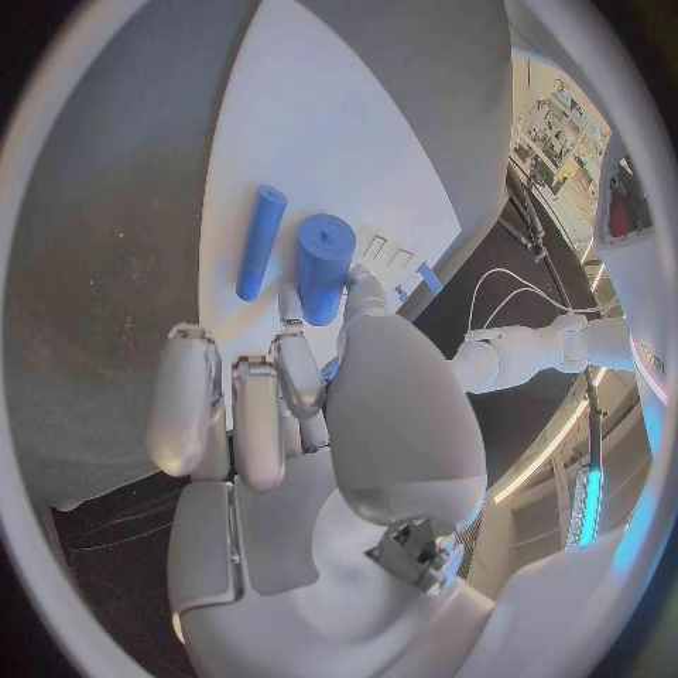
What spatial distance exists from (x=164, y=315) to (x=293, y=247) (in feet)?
0.29

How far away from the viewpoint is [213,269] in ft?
0.29

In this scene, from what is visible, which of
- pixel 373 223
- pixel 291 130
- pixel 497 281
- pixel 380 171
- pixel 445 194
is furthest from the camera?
pixel 497 281

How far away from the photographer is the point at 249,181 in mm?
69

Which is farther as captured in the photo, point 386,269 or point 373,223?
point 386,269

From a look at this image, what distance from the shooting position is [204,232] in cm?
7.3

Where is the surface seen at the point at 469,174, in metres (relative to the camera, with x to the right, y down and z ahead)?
(0.174, -0.167, 0.171)

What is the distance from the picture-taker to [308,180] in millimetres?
85

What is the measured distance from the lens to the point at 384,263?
0.572 feet

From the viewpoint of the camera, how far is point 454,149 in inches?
4.90

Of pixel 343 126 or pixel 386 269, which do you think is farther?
pixel 386 269

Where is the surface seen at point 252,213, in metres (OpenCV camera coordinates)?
(-0.038, -0.047, 0.078)

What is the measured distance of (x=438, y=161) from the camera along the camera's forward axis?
0.415ft

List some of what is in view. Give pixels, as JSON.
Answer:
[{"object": "thick blue cylinder", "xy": [324, 267]}]

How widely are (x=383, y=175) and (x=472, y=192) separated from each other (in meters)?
0.23

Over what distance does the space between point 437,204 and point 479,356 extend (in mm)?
286

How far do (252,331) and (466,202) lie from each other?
33.0 cm

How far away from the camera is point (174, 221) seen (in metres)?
0.06
